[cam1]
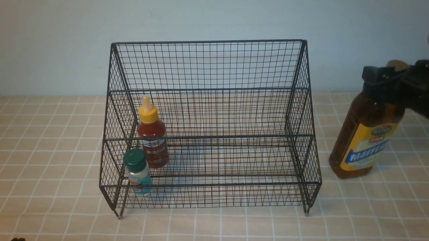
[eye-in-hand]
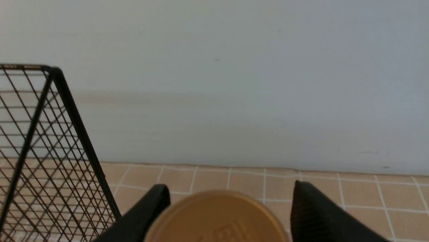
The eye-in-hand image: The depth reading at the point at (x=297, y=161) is 17 in.
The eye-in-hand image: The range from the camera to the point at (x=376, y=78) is 13 in.
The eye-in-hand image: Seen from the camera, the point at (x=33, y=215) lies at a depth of 15 in.
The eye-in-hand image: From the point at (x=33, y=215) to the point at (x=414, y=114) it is 19 in.
